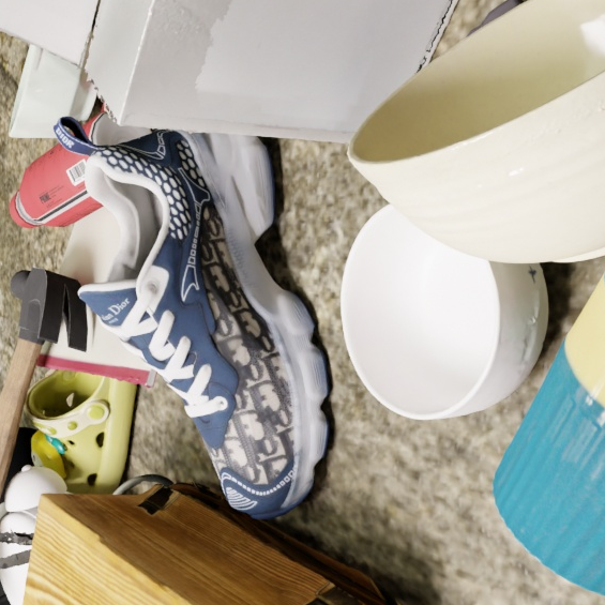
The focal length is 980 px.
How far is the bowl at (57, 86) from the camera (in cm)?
82.2
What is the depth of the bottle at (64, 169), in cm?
81.3
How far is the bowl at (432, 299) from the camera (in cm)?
46.6
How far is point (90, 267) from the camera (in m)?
0.766
